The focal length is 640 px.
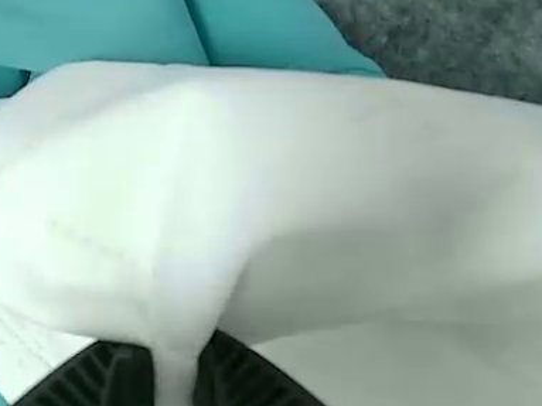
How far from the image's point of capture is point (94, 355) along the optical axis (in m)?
0.114

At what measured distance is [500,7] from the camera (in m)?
0.200

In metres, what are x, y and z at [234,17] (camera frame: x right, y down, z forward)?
(-0.010, -0.049, 0.172)

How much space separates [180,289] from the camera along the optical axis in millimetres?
122

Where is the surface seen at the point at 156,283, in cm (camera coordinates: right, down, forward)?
(-2.2, 1.6, 12.2)

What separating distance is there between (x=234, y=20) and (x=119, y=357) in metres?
0.098

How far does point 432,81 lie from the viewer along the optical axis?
196mm

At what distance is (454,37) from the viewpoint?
198 mm

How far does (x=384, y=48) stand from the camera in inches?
7.77

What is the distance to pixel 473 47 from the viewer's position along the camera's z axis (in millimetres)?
198

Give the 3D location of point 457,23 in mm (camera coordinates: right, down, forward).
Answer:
(54, -52, 199)

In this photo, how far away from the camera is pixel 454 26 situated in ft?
0.652

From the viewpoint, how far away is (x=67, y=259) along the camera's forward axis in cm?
12.3
